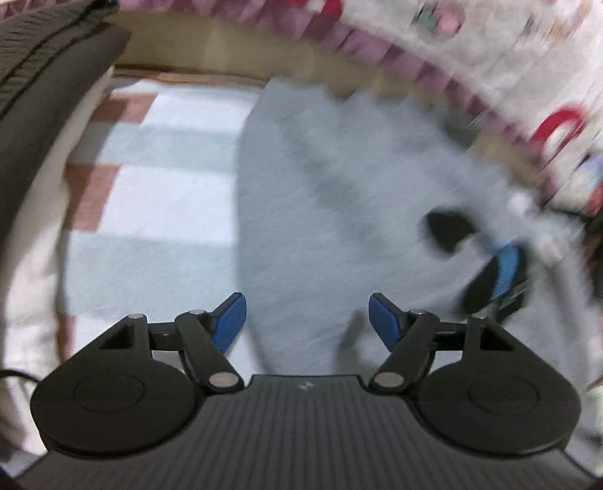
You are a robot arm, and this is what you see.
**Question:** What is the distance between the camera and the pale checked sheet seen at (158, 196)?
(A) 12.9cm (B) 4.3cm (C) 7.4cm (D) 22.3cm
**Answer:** D

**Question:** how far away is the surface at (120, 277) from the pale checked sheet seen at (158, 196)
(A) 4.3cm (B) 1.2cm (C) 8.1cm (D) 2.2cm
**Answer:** C

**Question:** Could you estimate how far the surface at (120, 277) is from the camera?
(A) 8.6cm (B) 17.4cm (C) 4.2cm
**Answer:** B

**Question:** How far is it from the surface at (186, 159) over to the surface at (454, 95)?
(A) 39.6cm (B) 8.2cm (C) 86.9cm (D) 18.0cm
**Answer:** A

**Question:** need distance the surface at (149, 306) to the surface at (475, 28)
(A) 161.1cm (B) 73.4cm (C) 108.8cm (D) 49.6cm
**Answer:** D

